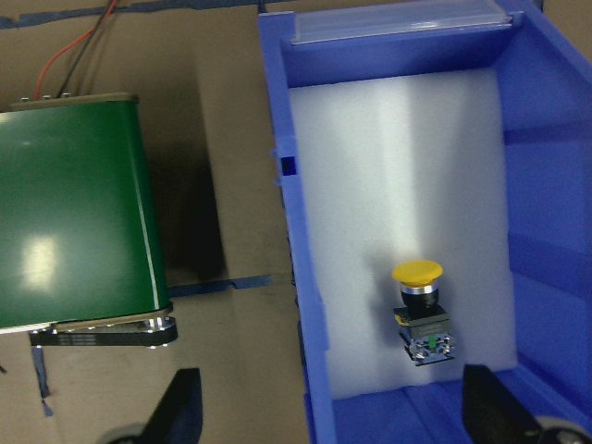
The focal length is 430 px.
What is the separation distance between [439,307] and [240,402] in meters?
0.205

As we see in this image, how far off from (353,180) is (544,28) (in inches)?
6.58

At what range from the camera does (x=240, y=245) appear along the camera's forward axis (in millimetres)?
380

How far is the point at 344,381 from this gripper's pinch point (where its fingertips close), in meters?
0.224

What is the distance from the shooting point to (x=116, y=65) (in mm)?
354

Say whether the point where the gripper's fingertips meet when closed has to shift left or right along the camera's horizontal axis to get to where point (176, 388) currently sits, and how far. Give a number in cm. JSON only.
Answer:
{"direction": "left", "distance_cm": 4.9}

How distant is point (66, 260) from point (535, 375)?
1.233 ft

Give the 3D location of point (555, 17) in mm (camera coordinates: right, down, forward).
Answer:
(221, -176, 370)

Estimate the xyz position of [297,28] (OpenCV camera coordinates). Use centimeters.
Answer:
(-0.3, -13.4, 29.9)

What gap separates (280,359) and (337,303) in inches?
3.38

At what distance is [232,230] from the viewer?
37.8 cm

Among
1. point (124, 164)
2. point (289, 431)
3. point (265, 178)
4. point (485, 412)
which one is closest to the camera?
point (485, 412)

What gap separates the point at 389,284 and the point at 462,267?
0.064 metres

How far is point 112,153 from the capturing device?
298 millimetres

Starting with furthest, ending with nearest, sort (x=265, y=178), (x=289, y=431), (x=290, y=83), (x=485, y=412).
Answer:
(x=289, y=431)
(x=265, y=178)
(x=290, y=83)
(x=485, y=412)

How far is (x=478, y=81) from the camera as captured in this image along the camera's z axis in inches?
13.50

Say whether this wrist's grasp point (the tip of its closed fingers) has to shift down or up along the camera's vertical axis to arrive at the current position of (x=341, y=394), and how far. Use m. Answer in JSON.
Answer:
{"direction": "down", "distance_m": 0.091}

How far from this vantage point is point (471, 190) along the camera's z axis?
35.4cm

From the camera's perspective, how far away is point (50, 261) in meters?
0.304

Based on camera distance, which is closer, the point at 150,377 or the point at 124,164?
the point at 124,164

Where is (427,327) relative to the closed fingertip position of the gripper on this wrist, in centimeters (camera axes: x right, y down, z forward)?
(8.8, 2.5, 17.4)

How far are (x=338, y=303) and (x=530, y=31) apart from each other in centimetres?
24.7

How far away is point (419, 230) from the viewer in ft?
1.167

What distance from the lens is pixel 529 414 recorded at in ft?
0.369

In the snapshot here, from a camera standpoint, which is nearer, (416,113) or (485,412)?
(485,412)

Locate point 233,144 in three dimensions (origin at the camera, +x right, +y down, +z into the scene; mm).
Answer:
(-58, -64, 368)

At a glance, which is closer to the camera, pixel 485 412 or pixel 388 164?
pixel 485 412
